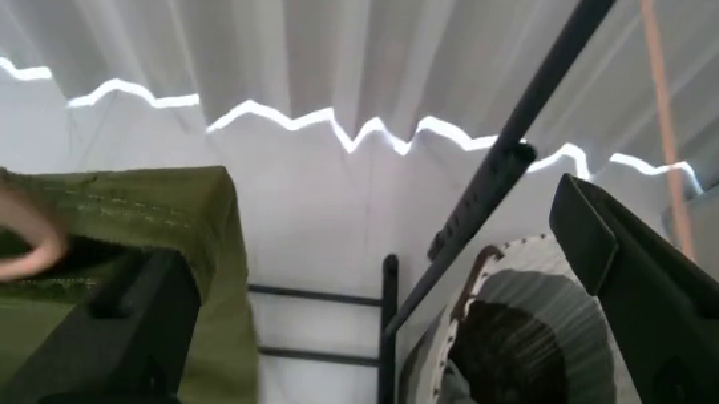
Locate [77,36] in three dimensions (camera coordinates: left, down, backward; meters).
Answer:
(0.735, -0.433, -1.117)

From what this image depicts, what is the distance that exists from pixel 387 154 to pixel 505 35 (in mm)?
474

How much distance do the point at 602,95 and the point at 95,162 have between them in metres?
1.40

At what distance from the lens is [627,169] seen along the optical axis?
1.44 metres

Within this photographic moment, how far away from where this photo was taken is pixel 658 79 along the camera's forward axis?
1.08 metres

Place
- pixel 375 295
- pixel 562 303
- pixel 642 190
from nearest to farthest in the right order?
pixel 562 303
pixel 375 295
pixel 642 190

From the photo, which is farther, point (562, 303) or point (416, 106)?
point (416, 106)

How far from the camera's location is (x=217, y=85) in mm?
1226

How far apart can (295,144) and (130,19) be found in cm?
52.5

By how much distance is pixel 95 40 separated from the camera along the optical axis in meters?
1.13

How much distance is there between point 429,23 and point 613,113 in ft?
2.00

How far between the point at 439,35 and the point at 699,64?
0.64 metres

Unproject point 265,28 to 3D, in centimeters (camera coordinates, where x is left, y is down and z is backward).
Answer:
(23.2, -42.9, -106.3)

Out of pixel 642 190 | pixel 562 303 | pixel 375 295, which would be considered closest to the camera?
pixel 562 303

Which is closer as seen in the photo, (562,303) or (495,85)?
(562,303)

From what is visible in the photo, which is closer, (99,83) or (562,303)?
(562,303)

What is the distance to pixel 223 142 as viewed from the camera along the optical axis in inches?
49.67

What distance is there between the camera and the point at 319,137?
1.32 metres

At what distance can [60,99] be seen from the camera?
4.104ft

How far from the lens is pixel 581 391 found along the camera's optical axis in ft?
2.67

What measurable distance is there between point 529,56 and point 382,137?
1.583 feet

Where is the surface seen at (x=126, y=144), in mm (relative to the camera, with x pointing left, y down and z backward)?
(653, -163, -1210)

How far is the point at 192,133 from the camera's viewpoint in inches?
49.63
